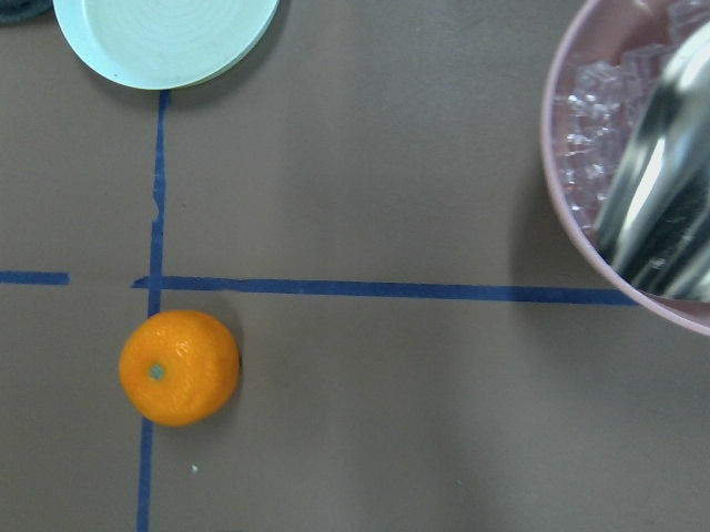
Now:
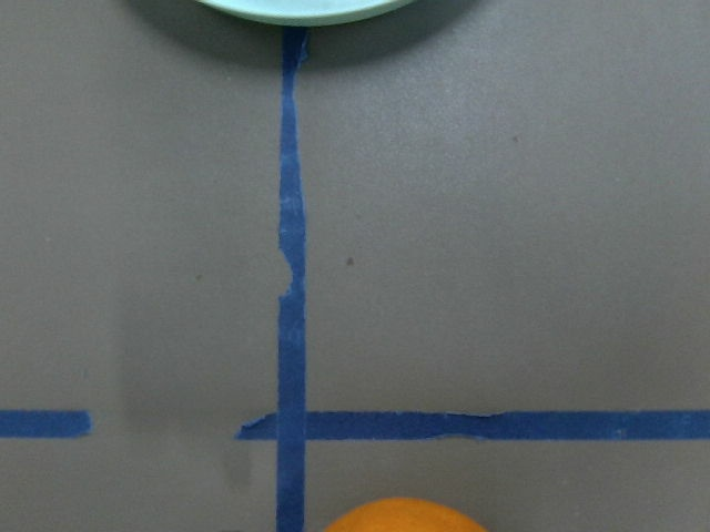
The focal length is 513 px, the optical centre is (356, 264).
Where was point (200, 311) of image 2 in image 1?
[116, 228]
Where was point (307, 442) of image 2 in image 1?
[162, 290]
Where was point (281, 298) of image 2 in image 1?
[152, 222]
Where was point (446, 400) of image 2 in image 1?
[224, 272]
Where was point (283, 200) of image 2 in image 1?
[156, 174]
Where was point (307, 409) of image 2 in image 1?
[162, 275]
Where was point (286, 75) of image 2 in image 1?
[159, 113]
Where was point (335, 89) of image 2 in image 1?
[182, 120]
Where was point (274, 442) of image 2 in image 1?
[147, 290]
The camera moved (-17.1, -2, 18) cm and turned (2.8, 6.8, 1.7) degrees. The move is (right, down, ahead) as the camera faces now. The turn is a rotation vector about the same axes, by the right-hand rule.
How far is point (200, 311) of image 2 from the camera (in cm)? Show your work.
Same point in image 1: (116, 228)
Lens distortion: small
Corrected for the turn = (116, 228) rotated by (-2.8, -6.8, -1.7) degrees = (37, 260)
Parallax in x = 37 − 200 = -163 px
Pixels from centre = 37 − 356 = -319 px
Depth = (focal length × move right − pixels from centre × move ahead) ÷ parallax = (513 × (-17.1) − (-319) × 18) ÷ (-163) = (-8772.3 − (-5742)) ÷ (-163) = -3030.3 ÷ (-163) = 18.6 cm
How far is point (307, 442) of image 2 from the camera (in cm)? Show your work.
Same point in image 1: (162, 290)
Lens distortion: small
Corrected for the turn = (162, 290) rotated by (-2.8, -6.8, -1.7) degrees = (89, 324)
Parallax in x = 89 − 307 = -218 px
Pixels from centre = 89 − 356 = -267 px
Depth = (focal length × move right − pixels from centre × move ahead) ÷ parallax = (513 × (-17.1) − (-267) × 18) ÷ (-218) = (-8772.3 − (-4806)) ÷ (-218) = -3966.3 ÷ (-218) = 18.2 cm
